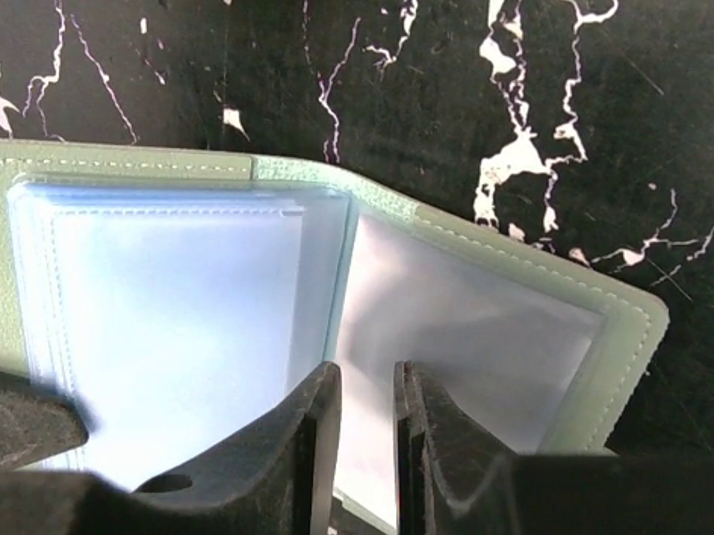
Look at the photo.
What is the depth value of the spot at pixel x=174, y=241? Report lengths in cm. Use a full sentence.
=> The z-distance from the camera to the spot at pixel x=174, y=241 is 13.2 cm.
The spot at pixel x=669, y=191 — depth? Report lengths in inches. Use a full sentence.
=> The estimated depth of the spot at pixel x=669, y=191 from the camera is 4.3 in.
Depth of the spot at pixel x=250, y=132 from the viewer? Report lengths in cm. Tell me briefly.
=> The spot at pixel x=250, y=132 sits 15.6 cm from the camera.
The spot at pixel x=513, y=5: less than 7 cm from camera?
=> No.
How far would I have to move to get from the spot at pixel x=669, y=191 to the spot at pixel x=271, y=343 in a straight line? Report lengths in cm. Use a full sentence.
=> As the crow flies, the spot at pixel x=669, y=191 to the spot at pixel x=271, y=343 is 10.1 cm.
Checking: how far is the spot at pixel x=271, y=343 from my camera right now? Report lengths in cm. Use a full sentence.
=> From the viewpoint of this photo, the spot at pixel x=271, y=343 is 15.8 cm away.
